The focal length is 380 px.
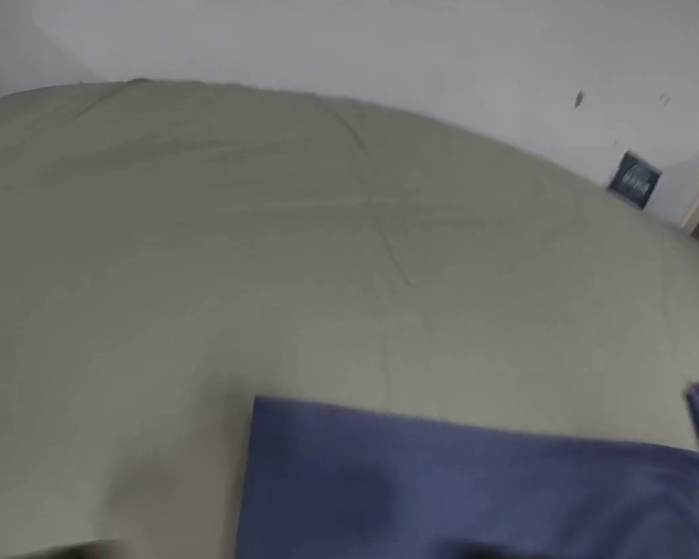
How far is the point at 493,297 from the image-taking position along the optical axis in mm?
282

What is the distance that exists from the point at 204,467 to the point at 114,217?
0.725 feet

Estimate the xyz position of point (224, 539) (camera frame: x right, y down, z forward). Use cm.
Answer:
(-5.0, 10.7, 12.6)

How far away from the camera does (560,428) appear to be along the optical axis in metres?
0.208

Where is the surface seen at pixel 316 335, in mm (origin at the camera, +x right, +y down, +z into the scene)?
(-19, 32, 218)

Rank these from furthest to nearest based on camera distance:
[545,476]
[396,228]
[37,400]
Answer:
[396,228]
[545,476]
[37,400]

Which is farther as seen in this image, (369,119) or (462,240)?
(369,119)

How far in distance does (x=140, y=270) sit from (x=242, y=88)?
0.478 meters

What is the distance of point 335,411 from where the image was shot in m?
0.183

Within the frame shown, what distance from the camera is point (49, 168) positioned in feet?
1.052

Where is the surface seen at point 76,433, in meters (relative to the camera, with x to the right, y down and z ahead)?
(-0.133, 0.070, 0.142)

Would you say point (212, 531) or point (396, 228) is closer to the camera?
point (212, 531)

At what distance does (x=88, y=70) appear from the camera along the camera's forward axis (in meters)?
0.672

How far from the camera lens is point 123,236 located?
252 mm

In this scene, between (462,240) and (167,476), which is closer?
(167,476)

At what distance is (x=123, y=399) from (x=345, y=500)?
0.122 metres

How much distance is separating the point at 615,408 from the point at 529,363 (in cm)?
8.4

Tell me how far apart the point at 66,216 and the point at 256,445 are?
25.8 cm

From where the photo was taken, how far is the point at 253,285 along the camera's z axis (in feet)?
0.779

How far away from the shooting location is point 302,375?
0.195 meters

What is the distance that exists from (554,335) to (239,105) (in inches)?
18.90

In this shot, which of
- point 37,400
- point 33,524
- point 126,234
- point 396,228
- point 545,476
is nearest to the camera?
point 33,524

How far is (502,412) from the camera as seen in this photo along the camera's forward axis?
0.678 feet
